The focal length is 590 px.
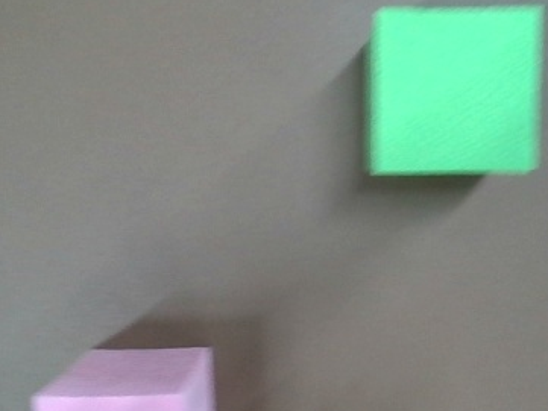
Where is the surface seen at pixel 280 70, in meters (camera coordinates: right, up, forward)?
(0.003, 0.063, 0.279)

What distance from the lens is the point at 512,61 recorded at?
0.688ft

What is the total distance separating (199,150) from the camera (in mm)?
286

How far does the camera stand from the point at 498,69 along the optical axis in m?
0.211

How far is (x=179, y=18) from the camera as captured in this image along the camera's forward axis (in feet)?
0.924

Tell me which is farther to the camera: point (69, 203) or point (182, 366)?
point (69, 203)

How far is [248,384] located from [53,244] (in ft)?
0.386

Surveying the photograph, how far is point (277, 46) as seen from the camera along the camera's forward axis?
0.278 m

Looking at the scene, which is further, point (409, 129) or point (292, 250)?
point (292, 250)

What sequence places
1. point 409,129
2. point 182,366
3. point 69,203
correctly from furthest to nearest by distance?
1. point 69,203
2. point 182,366
3. point 409,129

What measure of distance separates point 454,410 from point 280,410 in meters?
0.089

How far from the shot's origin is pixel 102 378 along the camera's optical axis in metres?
0.259

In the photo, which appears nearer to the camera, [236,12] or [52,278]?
[236,12]

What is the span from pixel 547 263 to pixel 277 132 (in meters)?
0.146

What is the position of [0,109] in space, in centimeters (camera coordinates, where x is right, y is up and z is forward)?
(-12.9, 4.5, 29.4)

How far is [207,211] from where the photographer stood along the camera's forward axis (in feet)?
0.947

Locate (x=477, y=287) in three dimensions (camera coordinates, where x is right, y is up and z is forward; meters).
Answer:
(0.100, -0.040, 0.279)

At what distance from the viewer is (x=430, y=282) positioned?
281 mm

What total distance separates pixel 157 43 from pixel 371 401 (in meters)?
0.202

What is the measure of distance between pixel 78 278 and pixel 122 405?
82mm

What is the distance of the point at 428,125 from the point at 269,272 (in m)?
0.113

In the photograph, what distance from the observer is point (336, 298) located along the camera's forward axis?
0.939 ft

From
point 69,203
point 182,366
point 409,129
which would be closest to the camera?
point 409,129
